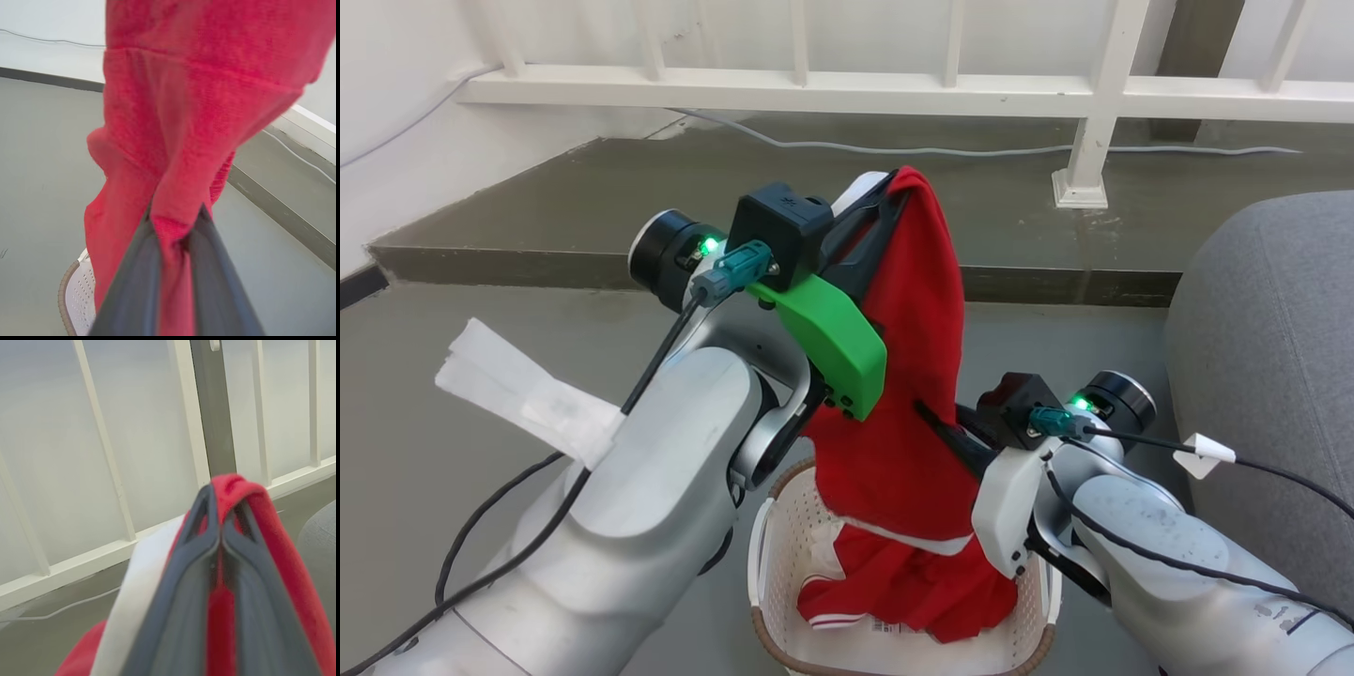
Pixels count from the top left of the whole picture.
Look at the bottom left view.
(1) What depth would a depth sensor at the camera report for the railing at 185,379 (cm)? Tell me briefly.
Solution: The distance from the camera to the railing at 185,379 is 69.1 cm.
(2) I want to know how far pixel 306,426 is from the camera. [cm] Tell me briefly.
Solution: Measured from the camera, pixel 306,426 is 111.1 cm away.
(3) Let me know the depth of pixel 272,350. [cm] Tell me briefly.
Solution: Seen from the camera, pixel 272,350 lies at a depth of 95.7 cm.
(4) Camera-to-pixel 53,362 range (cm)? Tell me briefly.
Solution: The estimated depth of pixel 53,362 from the camera is 79.0 cm.
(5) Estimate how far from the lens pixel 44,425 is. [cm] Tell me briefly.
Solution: From where the picture was taken, pixel 44,425 is about 84.5 cm away.
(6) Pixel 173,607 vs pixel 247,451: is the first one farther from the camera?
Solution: no
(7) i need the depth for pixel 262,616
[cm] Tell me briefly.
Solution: Pixel 262,616 has a depth from the camera of 6.4 cm.
